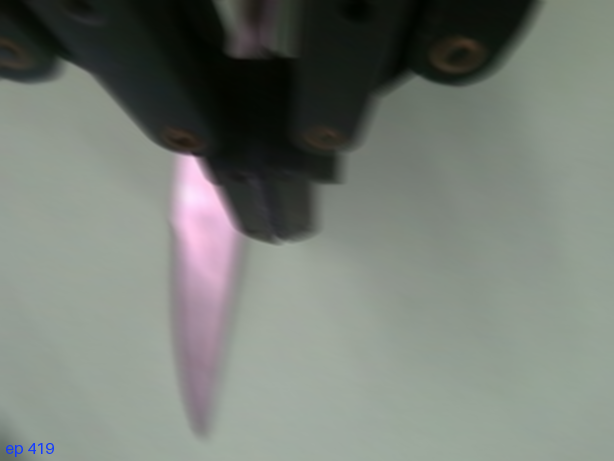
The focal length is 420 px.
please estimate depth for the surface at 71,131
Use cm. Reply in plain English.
Measured from the camera, the surface at 71,131 is 12.1 cm away.
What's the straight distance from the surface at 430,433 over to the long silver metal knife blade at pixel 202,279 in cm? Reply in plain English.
The 3D distance between the surface at 430,433 and the long silver metal knife blade at pixel 202,279 comes to 10.3 cm.
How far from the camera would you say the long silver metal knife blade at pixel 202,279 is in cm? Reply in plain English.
The scene depth at the long silver metal knife blade at pixel 202,279 is 13.4 cm.
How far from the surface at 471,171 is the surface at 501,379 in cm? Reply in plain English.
The 3D distance between the surface at 501,379 and the surface at 471,171 comes to 8.0 cm.
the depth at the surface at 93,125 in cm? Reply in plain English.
In this image, the depth of the surface at 93,125 is roughly 12.2 cm.
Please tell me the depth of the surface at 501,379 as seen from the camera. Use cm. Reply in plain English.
The estimated depth of the surface at 501,379 from the camera is 15.5 cm.
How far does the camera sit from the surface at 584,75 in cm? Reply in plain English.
Along the camera's viewing axis, the surface at 584,75 is 13.6 cm out.
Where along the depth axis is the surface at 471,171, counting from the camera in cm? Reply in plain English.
The depth of the surface at 471,171 is 13.8 cm.
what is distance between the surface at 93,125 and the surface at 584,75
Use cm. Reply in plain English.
The 3D distance between the surface at 93,125 and the surface at 584,75 comes to 15.7 cm.
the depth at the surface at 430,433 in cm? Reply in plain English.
Looking through the camera, the surface at 430,433 is about 15.6 cm away.
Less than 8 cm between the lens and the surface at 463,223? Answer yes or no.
no
